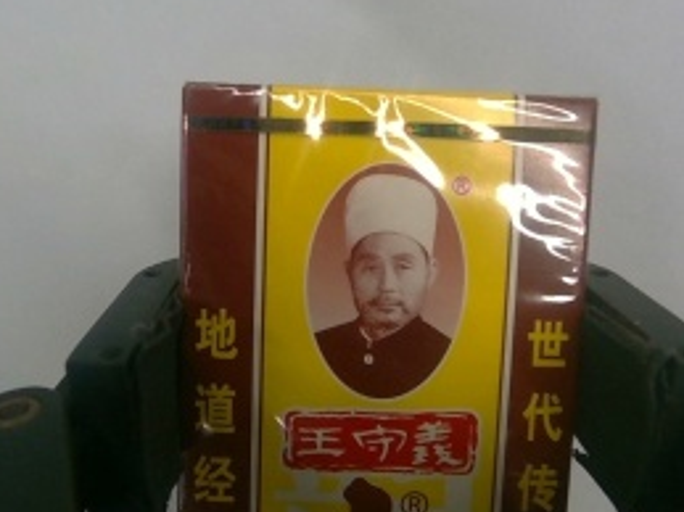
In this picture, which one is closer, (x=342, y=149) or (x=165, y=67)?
(x=342, y=149)

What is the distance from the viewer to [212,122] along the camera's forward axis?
7.6 cm

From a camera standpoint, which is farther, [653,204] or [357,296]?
[653,204]

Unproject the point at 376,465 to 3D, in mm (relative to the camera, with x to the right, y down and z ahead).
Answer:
(5, 30, 81)

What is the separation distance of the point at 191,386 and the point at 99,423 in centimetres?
1.6

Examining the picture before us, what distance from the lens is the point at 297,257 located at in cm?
7.8

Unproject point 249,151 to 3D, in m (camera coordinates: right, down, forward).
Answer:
(-0.012, -0.014, 0.077)

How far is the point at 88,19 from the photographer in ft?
0.516

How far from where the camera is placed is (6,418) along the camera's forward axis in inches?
2.47

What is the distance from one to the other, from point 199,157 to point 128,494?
0.044 meters

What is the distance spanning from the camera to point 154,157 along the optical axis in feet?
0.499

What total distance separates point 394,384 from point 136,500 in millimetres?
36

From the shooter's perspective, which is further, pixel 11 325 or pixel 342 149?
pixel 11 325

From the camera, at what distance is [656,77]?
6.05 inches

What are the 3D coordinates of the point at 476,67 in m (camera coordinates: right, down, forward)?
(0.036, -0.050, 0.154)

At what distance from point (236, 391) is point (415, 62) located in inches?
4.29

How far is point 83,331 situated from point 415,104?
109 millimetres

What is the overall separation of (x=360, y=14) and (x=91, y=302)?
0.105 m

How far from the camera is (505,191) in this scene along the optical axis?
7.8 centimetres

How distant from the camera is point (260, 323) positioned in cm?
7.9

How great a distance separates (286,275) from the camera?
78 mm
